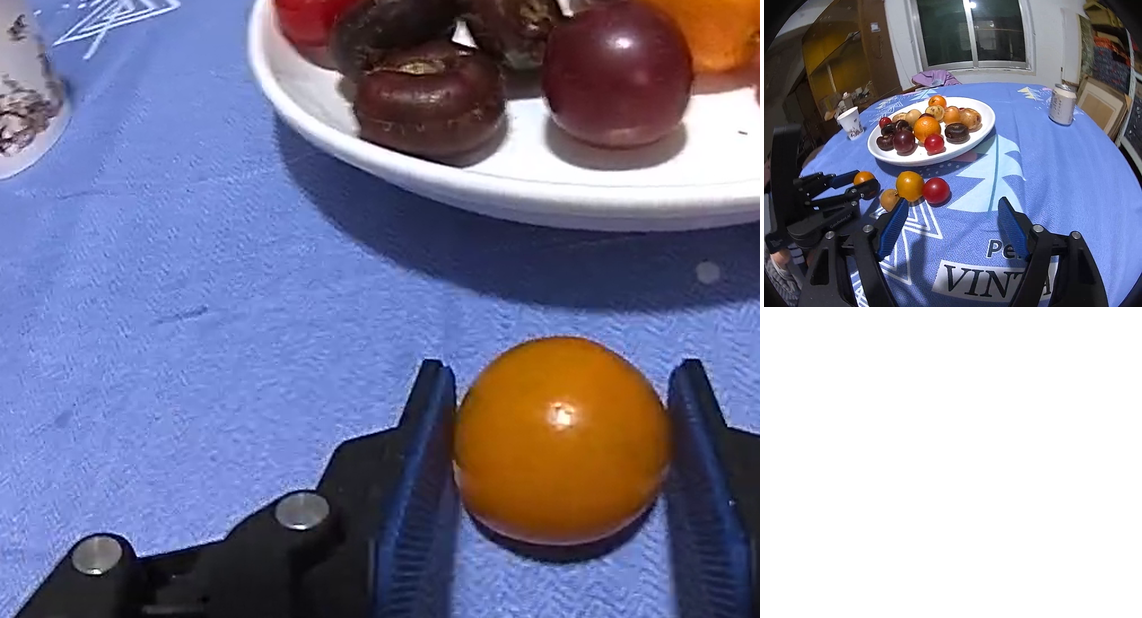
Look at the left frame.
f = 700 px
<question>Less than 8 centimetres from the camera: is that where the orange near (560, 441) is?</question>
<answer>nope</answer>
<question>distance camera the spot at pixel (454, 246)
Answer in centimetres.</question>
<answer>approximately 18.0 centimetres</answer>
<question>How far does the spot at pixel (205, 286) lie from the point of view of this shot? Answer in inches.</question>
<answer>approximately 7.7 inches</answer>
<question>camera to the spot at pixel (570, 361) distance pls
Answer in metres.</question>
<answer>approximately 0.111 metres</answer>
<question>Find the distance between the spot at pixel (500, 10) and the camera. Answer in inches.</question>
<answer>approximately 6.8 inches</answer>
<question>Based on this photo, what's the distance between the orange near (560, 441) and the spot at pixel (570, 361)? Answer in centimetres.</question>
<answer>approximately 1.4 centimetres</answer>
